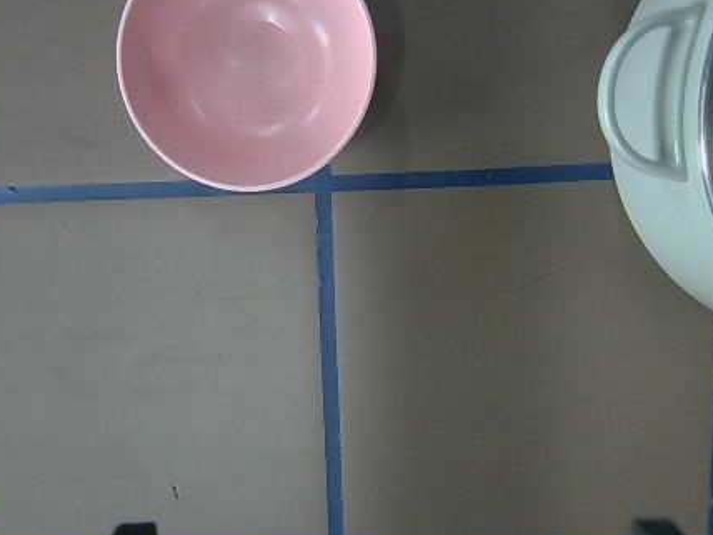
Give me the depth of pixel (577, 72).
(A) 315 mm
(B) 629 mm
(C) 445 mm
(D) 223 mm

(C) 445 mm

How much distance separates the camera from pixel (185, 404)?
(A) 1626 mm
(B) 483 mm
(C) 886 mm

(B) 483 mm

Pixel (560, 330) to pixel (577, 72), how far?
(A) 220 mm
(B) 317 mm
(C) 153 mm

(C) 153 mm

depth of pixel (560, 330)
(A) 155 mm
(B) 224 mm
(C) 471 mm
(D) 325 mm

(C) 471 mm

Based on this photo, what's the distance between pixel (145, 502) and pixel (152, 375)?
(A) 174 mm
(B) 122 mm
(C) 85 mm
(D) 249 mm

(C) 85 mm

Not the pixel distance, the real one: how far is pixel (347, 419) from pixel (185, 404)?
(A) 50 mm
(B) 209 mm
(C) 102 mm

(C) 102 mm

